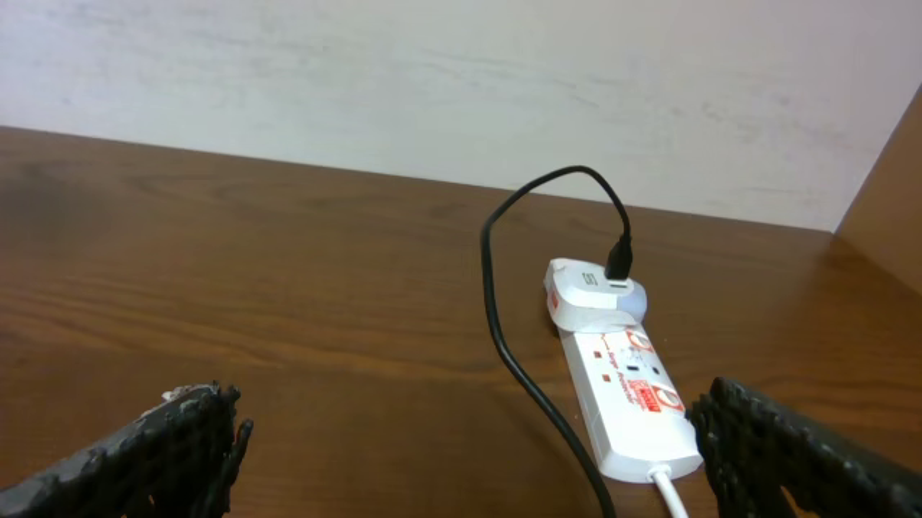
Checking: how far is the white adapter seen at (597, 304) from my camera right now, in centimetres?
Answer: 33.6 cm.
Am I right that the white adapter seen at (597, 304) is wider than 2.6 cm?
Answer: Yes
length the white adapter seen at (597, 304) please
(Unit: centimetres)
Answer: That's around 7.2 cm.
